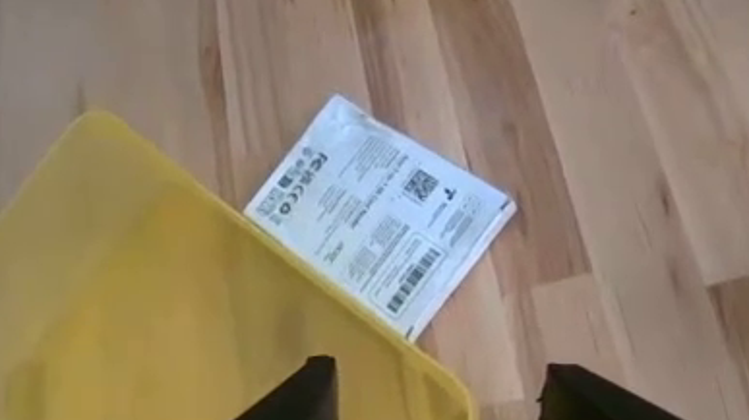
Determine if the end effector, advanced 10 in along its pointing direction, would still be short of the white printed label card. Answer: no
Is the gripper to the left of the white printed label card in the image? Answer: no
